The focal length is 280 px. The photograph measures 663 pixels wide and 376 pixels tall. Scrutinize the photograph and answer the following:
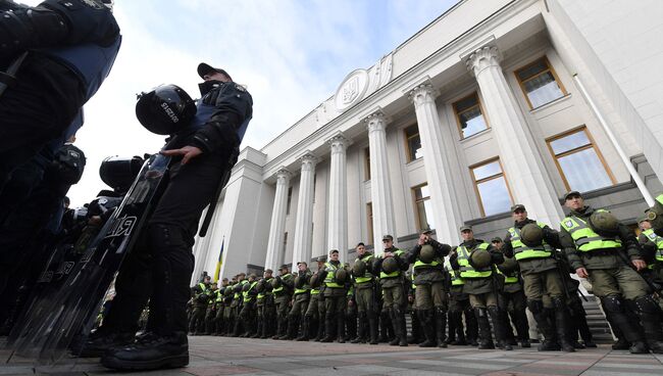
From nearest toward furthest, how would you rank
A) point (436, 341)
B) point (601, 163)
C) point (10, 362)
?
point (10, 362) → point (436, 341) → point (601, 163)

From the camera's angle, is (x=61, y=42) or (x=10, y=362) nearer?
(x=10, y=362)

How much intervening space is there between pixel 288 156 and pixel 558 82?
45.5 feet

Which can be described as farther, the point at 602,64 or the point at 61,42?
the point at 602,64

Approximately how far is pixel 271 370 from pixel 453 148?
39.4 feet

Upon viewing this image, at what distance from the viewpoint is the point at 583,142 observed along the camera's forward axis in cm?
914

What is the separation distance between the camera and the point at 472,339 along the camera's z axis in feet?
16.8

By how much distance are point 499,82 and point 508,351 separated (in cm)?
936

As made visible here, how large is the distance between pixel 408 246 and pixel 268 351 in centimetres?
965

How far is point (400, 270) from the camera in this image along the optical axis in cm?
552

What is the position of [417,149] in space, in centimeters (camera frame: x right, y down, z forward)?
(419, -186, 1386)

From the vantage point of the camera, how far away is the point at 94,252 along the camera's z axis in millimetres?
1678

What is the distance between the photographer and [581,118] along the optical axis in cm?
927

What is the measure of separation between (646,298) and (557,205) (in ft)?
17.3

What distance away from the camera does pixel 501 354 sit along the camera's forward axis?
309 cm

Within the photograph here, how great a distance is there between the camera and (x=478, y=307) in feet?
14.9

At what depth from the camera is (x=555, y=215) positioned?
7434 mm

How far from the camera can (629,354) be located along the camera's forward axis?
296cm

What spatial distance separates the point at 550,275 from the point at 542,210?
449 centimetres

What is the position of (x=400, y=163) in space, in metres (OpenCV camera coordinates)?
(3.33, -1.16, 13.77)

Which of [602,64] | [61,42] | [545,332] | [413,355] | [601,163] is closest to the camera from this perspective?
[61,42]

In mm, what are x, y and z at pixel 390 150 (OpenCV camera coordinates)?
(2981, -1892, 14484)

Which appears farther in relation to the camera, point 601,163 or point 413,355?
point 601,163
